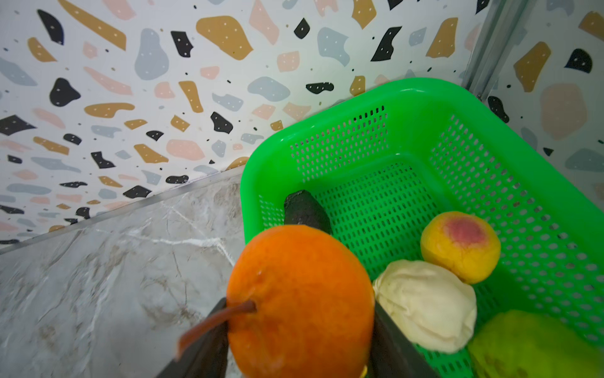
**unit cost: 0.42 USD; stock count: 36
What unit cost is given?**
The unit cost given is 0.42 USD.

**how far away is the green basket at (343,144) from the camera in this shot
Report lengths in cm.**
28.8 centimetres.

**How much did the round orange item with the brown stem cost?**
The photo doesn't show a price, so I can't tell what it cost.

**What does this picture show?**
A round orange object with a brown stem is held close to the camera, in front of a green plastic basket with several produce-like items in it.

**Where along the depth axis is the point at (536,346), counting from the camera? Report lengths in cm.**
14.0 centimetres.

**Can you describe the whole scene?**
A green plastic basket with small holes sits on a grey marbled surface, holding a dark item, a yellow item with a reddish patch, a pale cream one and a green one. In front of it, a large orange object with a brown stem is close to the camera. The wall behind is white with a speckled pattern of grey, black, tan and pink pieces.

